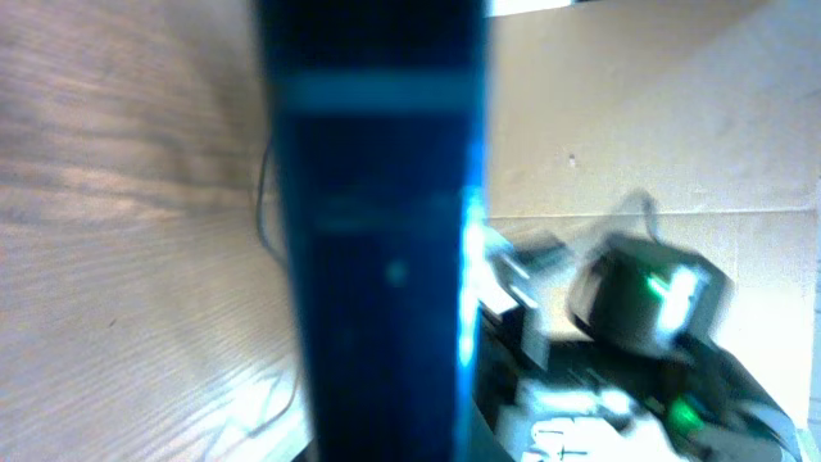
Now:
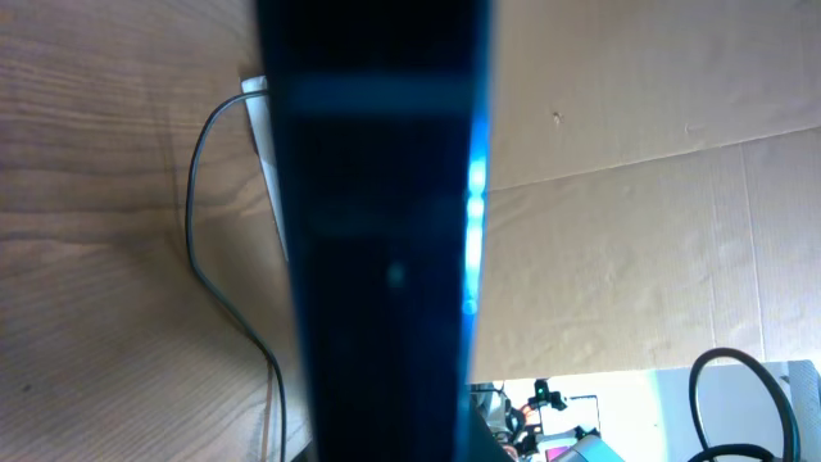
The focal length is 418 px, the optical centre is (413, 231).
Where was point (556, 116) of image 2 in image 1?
[572, 158]
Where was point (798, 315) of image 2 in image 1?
[767, 380]
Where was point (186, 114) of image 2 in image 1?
[256, 108]
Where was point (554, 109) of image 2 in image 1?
[571, 153]
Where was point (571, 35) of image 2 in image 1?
[598, 87]
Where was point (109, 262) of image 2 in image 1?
[183, 227]
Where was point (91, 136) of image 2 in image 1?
[186, 117]
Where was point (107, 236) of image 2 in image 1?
[185, 205]
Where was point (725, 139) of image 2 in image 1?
[724, 206]
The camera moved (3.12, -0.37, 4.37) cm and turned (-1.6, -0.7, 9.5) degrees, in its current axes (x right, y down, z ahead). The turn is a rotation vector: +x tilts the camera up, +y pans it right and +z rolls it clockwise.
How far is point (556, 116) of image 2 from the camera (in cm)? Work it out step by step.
In image 1: (572, 158)
Lens distortion: small
With the camera's turn undone = (572, 158) rotated by (1.6, 0.7, -9.5) degrees = (563, 120)
Shift in x = 563 - 556 = 7 px, too small to triangulate
Depth ≈ 79.8 cm
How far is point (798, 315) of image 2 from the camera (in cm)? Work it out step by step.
In image 1: (767, 380)
Lens distortion: small
With the camera's turn undone = (767, 380) rotated by (1.6, 0.7, -9.5) degrees = (792, 308)
Shift in y = 308 - 315 = -7 px, too small to triangulate
Depth ≈ 74.5 cm
